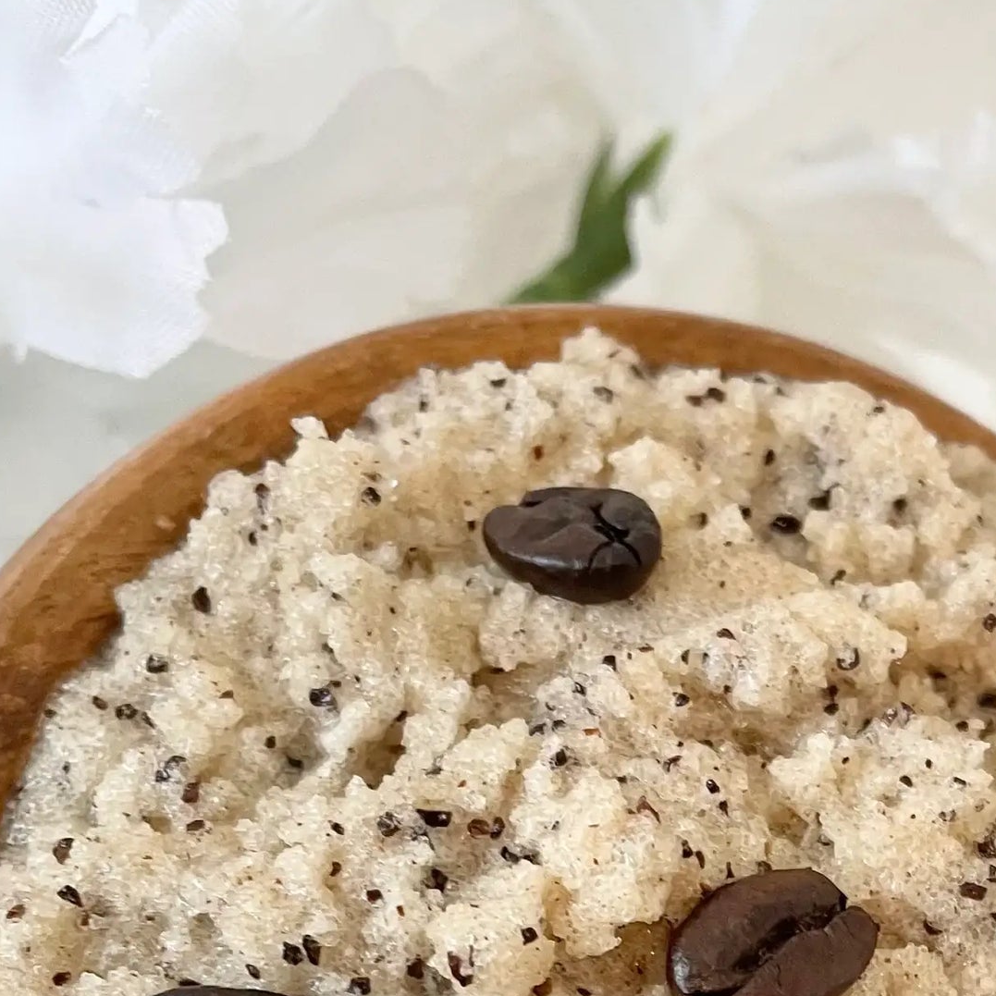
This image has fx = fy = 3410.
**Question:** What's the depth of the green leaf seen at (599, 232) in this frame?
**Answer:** 21.1 cm

